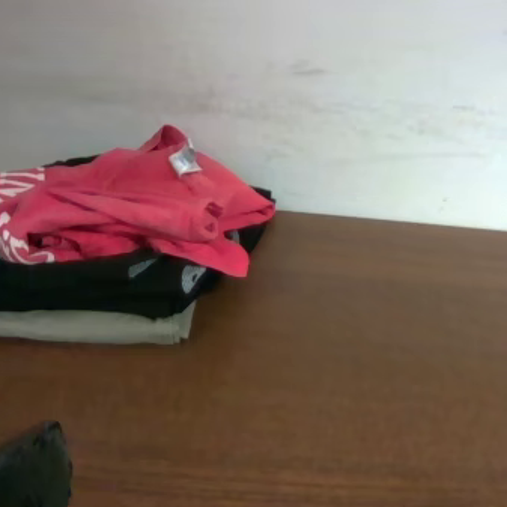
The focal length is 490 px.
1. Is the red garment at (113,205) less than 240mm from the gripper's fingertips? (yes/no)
No
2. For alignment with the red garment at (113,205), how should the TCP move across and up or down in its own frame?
Left: 161mm; down: 54mm
